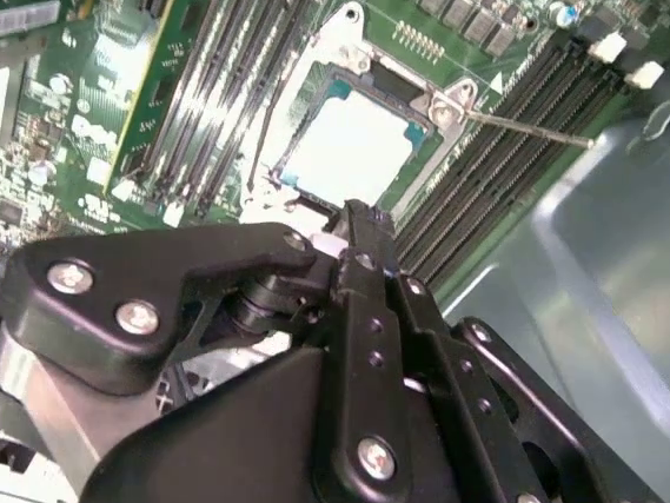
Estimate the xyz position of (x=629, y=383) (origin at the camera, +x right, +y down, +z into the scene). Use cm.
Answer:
(9.5, 4.2, 15.0)

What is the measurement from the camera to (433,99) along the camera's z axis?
19.5 cm

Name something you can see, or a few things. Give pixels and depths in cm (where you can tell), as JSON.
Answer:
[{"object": "cpu", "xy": [347, 153], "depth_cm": 20.3}, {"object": "lever", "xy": [531, 127]}]

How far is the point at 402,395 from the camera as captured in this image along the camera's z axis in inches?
3.03

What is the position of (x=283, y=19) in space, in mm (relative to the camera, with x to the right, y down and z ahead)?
(-20, -89, 180)

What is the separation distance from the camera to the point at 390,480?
0.060 m

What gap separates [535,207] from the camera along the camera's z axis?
22.6 cm

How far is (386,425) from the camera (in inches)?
2.69

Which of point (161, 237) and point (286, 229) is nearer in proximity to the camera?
point (161, 237)

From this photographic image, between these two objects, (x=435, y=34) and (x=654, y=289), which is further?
(x=435, y=34)

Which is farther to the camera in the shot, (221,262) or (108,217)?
(108,217)

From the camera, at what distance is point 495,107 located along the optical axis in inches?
7.86

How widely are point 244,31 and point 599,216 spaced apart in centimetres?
16.2

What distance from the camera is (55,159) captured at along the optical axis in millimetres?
214

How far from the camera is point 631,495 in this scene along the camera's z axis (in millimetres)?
86

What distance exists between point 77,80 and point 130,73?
0.023m

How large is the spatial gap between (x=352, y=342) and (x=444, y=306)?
18.5 centimetres

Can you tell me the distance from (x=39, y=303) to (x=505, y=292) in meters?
0.200
